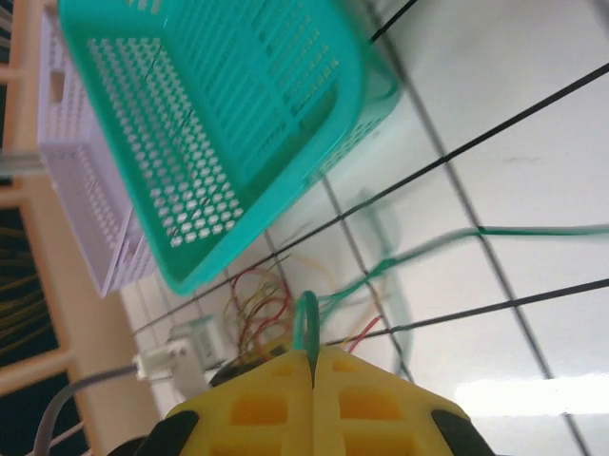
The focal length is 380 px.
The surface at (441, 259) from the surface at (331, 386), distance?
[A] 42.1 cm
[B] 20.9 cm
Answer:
B
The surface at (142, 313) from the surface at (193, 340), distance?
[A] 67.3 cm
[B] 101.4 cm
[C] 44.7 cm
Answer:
C
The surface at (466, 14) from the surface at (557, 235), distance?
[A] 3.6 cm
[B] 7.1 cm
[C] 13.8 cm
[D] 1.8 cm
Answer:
C
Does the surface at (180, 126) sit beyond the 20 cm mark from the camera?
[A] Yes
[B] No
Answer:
A
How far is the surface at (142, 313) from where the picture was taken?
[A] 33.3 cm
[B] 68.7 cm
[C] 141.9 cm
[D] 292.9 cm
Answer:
B
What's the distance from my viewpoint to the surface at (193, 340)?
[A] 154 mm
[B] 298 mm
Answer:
B
